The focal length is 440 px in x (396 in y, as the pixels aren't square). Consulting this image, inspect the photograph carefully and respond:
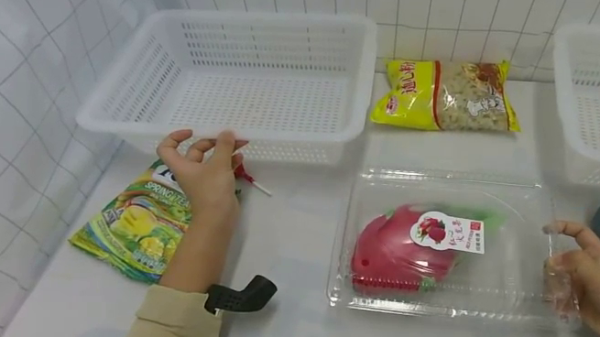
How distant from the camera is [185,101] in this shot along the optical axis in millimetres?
685

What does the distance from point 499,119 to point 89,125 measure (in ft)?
1.712

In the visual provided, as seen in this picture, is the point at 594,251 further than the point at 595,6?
No

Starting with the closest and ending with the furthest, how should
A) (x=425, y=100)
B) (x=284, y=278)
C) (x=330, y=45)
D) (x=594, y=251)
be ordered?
(x=594, y=251) < (x=284, y=278) < (x=425, y=100) < (x=330, y=45)

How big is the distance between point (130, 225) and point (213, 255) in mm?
141

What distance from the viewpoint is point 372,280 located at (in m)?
0.412

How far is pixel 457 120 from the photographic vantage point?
0.583 m

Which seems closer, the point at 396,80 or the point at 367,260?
the point at 367,260

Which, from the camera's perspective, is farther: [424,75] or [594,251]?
[424,75]

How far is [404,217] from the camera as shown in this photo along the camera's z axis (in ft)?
1.388

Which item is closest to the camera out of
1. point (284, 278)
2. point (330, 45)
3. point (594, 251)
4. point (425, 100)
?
point (594, 251)

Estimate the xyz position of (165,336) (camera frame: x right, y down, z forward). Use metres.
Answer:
(-0.113, 0.159, 0.394)

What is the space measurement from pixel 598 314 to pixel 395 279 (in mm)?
185

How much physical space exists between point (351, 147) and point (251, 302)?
268 millimetres

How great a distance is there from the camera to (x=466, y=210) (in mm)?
456

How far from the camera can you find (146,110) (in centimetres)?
65.3

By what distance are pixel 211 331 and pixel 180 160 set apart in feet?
0.612

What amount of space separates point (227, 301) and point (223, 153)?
164mm

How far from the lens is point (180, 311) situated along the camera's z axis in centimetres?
40.5

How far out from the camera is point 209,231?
44.3 centimetres

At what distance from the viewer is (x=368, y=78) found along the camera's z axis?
568 millimetres

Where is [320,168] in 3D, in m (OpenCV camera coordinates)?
(0.028, 0.000, 0.577)

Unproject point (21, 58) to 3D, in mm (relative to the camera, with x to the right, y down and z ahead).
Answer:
(-255, -113, 440)
